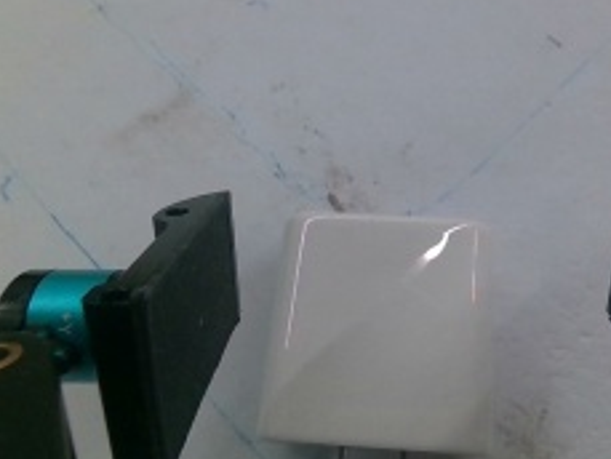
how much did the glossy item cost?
Can't tell from a photo
Distance of the white plug adapter at (x=380, y=332) from the lens? (Unit: mm) No need to be exact.
Roughly 117 millimeters.
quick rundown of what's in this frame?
A glossy white square plug adapter lies on a scuffed white surface with blue lines, with a black gripper finger and a teal joint at the left.
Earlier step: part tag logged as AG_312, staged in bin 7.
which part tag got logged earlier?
The logged part tag was AG_312.
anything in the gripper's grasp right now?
No, nothing held
Measure the width of the white plug adapter at (x=380, y=332) from the image. (Unit: mm) No need to be exact.
Roughly 45 millimeters.
